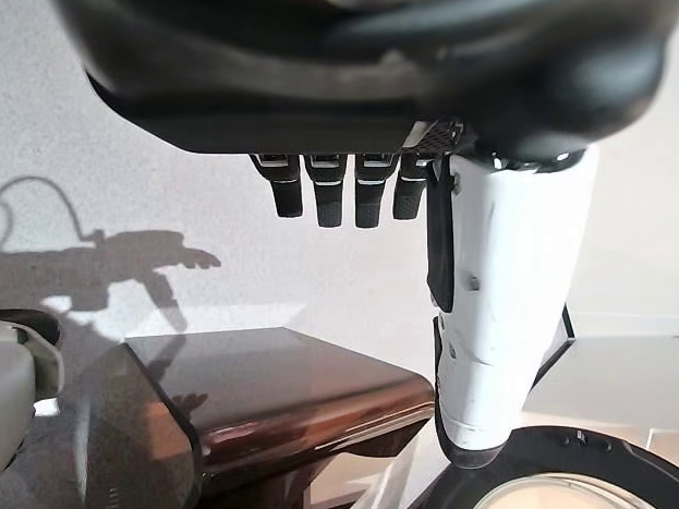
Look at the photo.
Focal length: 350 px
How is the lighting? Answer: Bright, with strong shadows.
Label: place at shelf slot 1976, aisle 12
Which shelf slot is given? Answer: The shelf slot given is 1976.
Distance between the brown box @ (277, 395) and the point at (403, 479) please
In inches, please. Reply in plain English. Answer: Looks like 25.4 in.
Of the brown box @ (277, 395) and the point at (160, 256), which sits deeper in the scene? Reply in plain English. Answer: Looks like the point at (160, 256).
how far away is the point at (177, 172) from the camera in this shot
In inches, please. Reply in plain English. Answer: About 24.7 in.
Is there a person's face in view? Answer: No, there is no face in view.
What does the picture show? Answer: A black and white robot hand hangs above a glossy dark brown piece of furniture and a round black object, with a shadow cast on the pale wall behind.
Estimate depth: the point at (603, 227). In inches, please. Reply in plain English. Answer: Estimated at 57.3 in.
